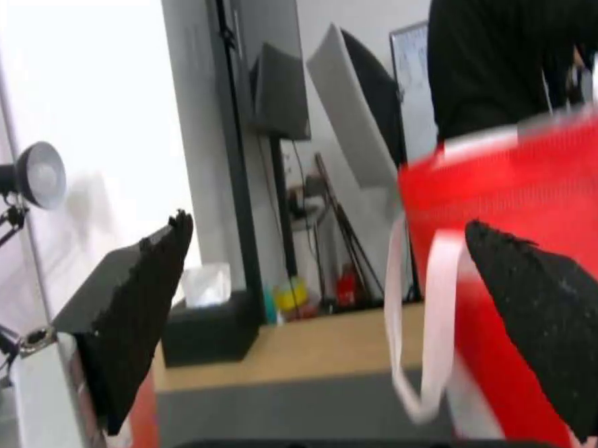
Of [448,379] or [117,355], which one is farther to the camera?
[448,379]

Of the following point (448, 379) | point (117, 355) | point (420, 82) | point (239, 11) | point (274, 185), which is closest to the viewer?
point (117, 355)

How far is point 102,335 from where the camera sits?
0.07m

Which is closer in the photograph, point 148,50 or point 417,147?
point 148,50

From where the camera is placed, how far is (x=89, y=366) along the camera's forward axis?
70 mm

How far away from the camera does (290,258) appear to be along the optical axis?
61.06 inches

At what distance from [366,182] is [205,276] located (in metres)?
1.51

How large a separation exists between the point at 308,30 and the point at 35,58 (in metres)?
2.44

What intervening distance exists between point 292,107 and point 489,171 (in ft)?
4.27

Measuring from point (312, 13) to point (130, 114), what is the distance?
2478mm

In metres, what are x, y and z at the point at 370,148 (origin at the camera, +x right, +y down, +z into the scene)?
(0.402, -0.319, 1.830)

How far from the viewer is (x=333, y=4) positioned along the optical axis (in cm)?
292.3

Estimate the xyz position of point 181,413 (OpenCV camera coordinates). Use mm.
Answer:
(-216, 261, 593)

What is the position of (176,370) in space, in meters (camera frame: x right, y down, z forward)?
(-0.283, 0.253, 0.744)

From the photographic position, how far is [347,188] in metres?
3.11

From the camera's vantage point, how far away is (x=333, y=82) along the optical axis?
182.9 centimetres

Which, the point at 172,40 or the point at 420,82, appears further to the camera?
the point at 420,82

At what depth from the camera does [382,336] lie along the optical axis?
68.8cm

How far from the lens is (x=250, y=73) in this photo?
1.03m

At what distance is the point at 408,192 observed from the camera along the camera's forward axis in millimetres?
256

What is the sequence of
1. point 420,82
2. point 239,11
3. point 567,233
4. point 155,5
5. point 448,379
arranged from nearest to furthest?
point 567,233, point 448,379, point 155,5, point 239,11, point 420,82

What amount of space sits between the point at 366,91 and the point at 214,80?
947 mm

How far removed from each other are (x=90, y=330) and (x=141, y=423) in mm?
420
